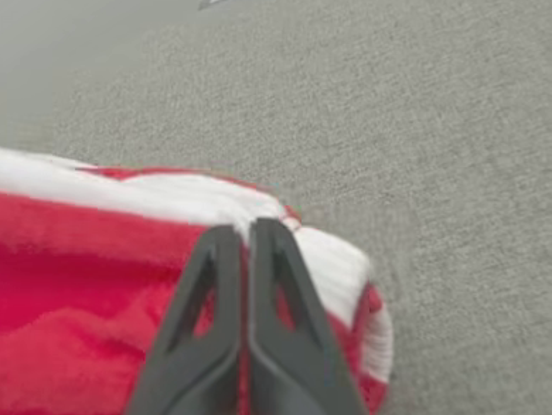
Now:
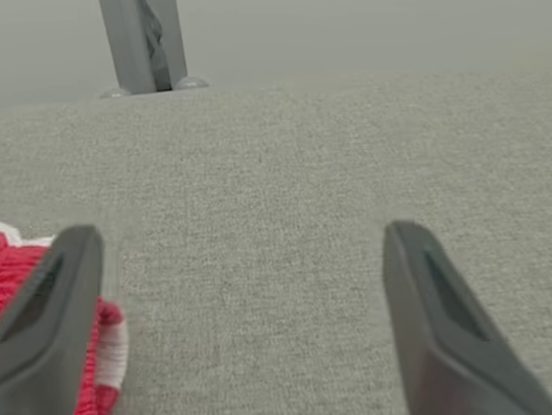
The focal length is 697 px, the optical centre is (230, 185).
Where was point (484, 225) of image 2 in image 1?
out of view
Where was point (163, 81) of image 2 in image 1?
out of view
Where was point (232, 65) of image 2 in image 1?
out of view
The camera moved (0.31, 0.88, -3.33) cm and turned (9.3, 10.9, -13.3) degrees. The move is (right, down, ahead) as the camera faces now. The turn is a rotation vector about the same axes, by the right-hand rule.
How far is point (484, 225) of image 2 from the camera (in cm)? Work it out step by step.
Same point in image 1: out of view, so can't triangulate
Depth ≈ 25.8 cm
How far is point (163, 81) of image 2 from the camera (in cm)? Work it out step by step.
Same point in image 1: out of view, so can't triangulate
Depth ≈ 72.0 cm
